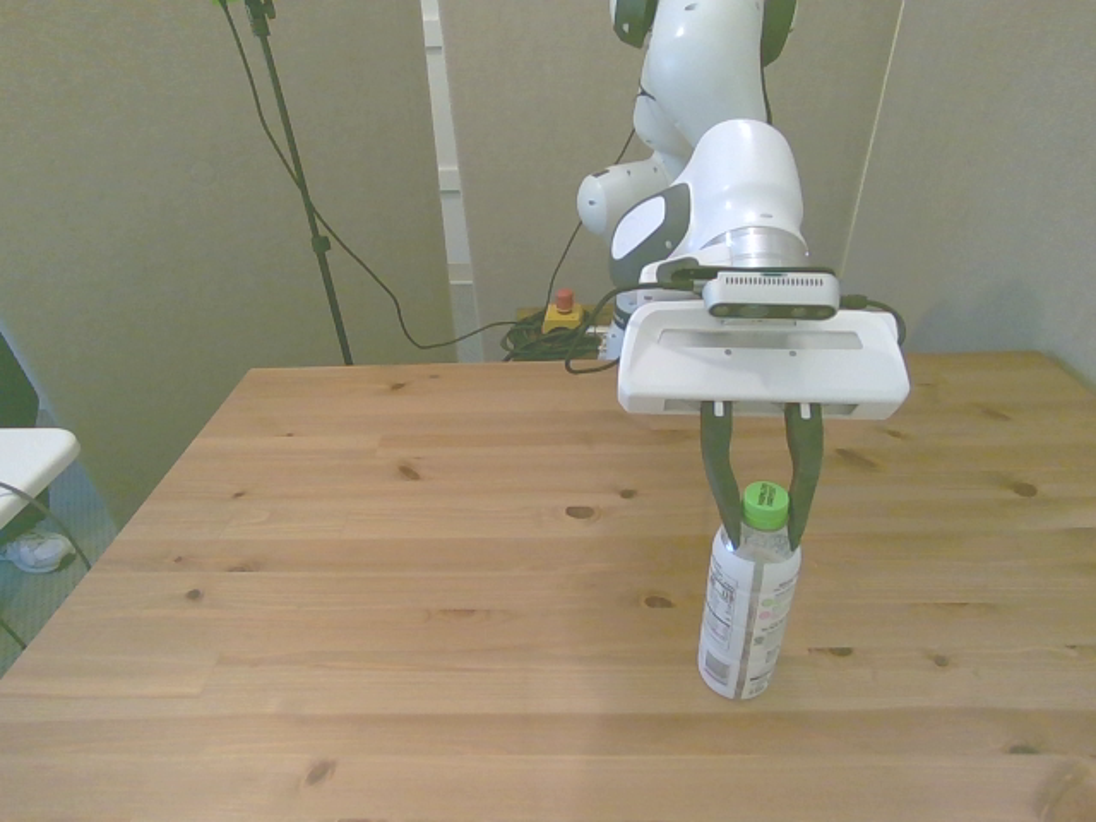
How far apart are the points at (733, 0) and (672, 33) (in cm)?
14.4
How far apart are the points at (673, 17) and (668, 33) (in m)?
0.022
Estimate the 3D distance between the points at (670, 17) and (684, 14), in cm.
8.8
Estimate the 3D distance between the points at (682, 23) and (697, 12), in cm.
2.5
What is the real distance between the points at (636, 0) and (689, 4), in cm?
10.8
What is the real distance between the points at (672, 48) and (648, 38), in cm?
3.6
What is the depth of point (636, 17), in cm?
75.8
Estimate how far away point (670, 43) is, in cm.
78.4
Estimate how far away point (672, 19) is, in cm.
75.0
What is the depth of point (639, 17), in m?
0.755
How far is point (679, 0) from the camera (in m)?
0.726
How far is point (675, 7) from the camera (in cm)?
73.6
